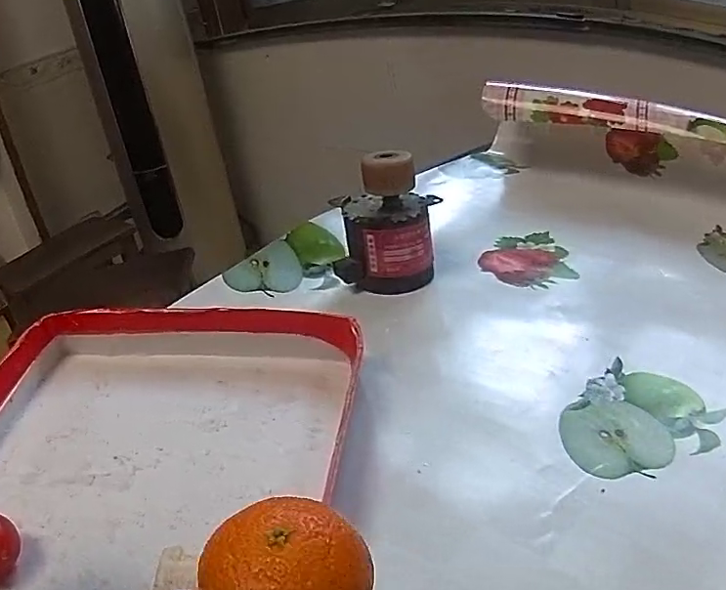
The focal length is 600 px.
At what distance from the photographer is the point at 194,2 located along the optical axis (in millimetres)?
1933

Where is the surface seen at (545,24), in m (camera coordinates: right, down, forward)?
(0.435, -0.656, 1.277)

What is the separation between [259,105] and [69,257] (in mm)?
904

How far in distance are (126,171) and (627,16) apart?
159.5cm

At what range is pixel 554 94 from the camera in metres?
0.533

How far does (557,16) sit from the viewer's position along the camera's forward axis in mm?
1249

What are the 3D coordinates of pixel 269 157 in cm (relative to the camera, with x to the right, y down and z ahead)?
(-32.0, -50.4, 212.2)

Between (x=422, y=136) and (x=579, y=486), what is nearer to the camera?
(x=579, y=486)

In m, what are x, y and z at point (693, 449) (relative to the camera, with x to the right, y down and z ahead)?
(0.164, 0.064, 0.257)

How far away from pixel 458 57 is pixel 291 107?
65.7 cm

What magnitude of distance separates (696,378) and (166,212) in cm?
188.5

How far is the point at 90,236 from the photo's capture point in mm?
1525

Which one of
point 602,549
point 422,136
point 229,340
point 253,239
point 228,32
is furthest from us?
point 253,239

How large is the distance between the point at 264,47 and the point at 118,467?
1868 mm

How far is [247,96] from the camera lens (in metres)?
2.032

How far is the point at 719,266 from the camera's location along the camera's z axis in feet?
1.360

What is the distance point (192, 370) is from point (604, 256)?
0.307 m

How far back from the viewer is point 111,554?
0.738 ft

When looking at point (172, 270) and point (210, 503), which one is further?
point (172, 270)

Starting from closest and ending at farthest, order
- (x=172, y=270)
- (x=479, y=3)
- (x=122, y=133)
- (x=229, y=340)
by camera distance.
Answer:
(x=229, y=340)
(x=172, y=270)
(x=479, y=3)
(x=122, y=133)

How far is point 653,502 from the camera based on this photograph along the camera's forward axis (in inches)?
9.19

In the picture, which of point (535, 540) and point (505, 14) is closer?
point (535, 540)

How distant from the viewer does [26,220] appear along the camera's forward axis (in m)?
1.853
